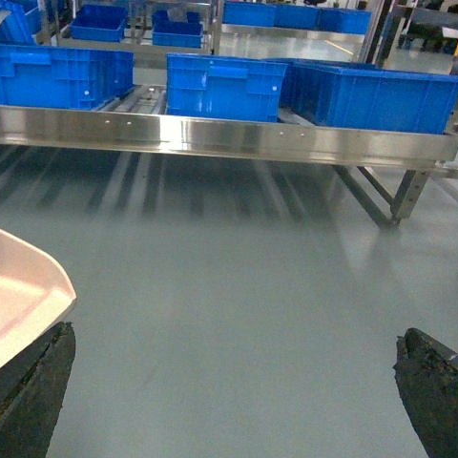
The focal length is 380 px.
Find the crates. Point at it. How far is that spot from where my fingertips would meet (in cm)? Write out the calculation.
Where the fingertips would meet: at (215, 323), depth ≈ 10.1 cm
Crates: at (227, 86), depth ≈ 106.3 cm
Forward = object depth − fingertip depth = 106.3 − 10.1 = 96.2 cm
Right of the fingertips ≈ 12.0 cm
Down from the fingertips ≈ -44.8 cm
Straight-line distance = √(forward² + right² + down²) = √(96.2² + 12.0² + (-44.8)²) = 106.8 cm
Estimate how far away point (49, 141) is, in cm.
108.8
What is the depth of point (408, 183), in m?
1.271
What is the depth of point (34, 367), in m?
0.081
